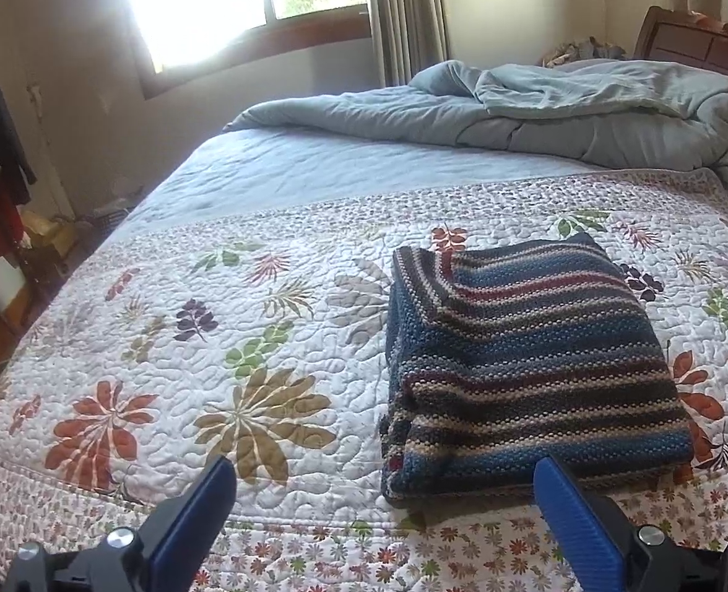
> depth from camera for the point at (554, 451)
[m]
0.230 m
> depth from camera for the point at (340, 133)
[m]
1.214 m
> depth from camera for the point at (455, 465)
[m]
0.241 m
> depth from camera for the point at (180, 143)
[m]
1.982 m
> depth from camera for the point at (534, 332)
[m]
0.296 m
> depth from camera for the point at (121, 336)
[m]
0.492 m
